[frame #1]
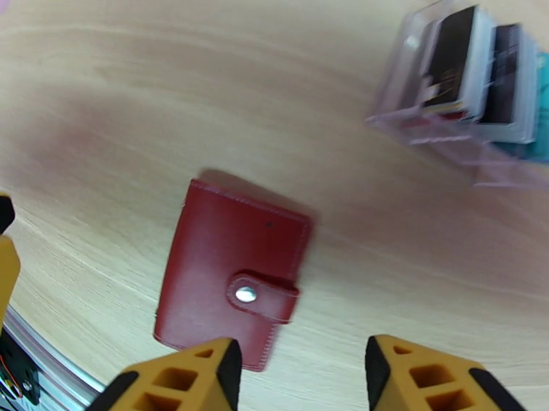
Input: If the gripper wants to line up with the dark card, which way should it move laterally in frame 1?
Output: right
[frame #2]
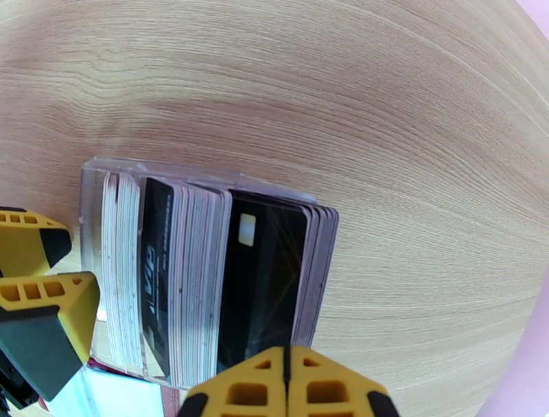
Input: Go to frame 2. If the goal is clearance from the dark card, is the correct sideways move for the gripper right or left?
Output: right
